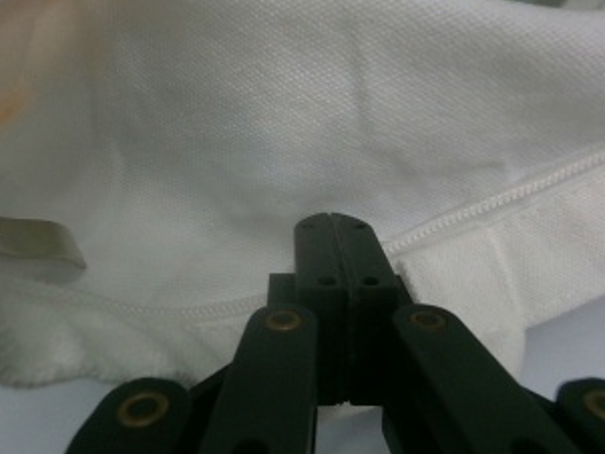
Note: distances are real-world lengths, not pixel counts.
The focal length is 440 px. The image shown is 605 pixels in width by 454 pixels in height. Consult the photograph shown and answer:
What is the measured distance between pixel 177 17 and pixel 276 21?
0.080 ft

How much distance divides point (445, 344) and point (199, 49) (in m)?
0.080

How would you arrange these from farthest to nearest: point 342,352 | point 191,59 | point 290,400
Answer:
1. point 191,59
2. point 342,352
3. point 290,400

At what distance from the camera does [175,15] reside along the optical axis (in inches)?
3.74

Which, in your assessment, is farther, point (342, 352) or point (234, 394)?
point (342, 352)

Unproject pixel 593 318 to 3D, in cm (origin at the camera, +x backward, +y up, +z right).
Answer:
(-15.2, -3.1, 10.0)

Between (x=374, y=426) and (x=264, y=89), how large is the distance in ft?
0.273

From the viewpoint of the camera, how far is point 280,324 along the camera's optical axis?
0.229 ft

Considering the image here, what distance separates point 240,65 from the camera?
0.100 meters

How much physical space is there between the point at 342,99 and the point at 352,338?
0.151 feet

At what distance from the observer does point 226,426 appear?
0.052 metres

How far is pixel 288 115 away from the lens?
88 mm

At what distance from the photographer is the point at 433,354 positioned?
6.4 centimetres

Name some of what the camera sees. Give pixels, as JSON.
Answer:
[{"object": "stitched hem", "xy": [565, 179]}]

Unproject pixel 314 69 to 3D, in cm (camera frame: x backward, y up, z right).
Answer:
(-8.4, 3.0, 0.2)

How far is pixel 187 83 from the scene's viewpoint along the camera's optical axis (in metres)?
0.102

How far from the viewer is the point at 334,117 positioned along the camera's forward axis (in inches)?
3.50

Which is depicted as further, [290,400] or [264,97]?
[264,97]
